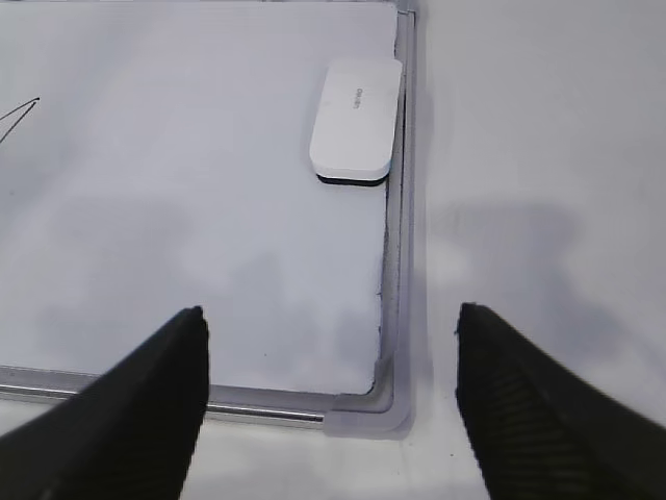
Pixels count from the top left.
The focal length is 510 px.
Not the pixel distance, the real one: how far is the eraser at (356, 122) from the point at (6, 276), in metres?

0.273 metres

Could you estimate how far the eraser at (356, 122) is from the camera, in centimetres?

39.1 centimetres

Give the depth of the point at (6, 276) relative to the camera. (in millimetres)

359 millimetres

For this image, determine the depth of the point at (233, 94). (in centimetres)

46.2 centimetres

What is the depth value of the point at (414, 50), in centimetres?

48.6 centimetres

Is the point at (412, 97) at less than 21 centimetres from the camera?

no

